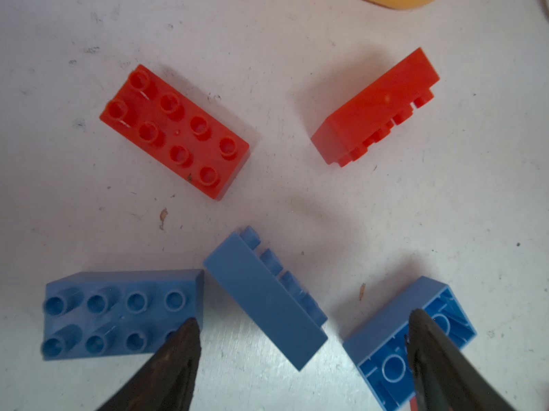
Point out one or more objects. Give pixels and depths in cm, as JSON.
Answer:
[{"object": "studs-up blue brick", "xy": [120, 312], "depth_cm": 11.0}, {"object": "studs-up red brick", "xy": [174, 131], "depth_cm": 11.5}, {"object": "upturned blue brick", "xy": [380, 341], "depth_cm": 7.8}]

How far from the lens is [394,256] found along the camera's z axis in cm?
14.2

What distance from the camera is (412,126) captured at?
5.74 inches

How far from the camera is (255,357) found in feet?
0.437

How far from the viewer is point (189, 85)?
13.4cm

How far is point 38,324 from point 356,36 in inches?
9.23

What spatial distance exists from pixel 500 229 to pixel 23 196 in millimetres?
284

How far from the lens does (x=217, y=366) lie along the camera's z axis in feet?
0.430

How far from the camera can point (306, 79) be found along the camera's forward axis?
140 millimetres

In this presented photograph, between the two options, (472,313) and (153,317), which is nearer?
(153,317)

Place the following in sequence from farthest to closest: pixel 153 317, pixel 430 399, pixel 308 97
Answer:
1. pixel 308 97
2. pixel 153 317
3. pixel 430 399

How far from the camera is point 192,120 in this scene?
11.1cm

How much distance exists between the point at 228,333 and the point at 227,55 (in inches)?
5.89

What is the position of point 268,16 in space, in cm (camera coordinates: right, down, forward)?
(-0.3, -10.8, 13.9)

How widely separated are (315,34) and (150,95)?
0.339 ft

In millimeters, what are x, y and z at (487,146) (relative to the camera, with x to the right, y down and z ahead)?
(146, -38, 151)

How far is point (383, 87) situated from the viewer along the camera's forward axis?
0.112 metres
